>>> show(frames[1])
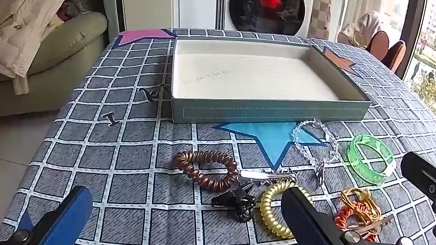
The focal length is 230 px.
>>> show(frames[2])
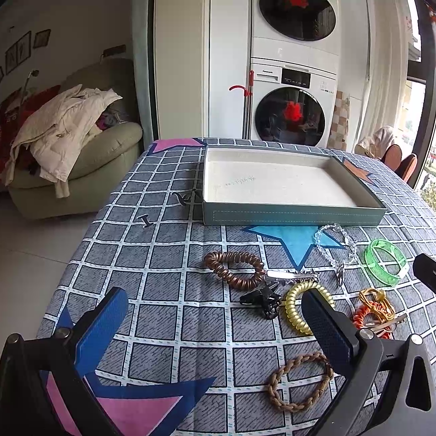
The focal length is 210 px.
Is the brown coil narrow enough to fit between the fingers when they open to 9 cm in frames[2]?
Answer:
Yes.
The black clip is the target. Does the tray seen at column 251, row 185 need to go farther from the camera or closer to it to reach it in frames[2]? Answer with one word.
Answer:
Closer.
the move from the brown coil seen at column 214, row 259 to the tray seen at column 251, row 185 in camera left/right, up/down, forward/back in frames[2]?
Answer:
6.1 cm right, 10.2 cm up and 13.1 cm forward.
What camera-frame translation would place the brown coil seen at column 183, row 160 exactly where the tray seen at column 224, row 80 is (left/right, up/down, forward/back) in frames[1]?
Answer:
6.1 cm right, 10.0 cm up and 13.1 cm forward.
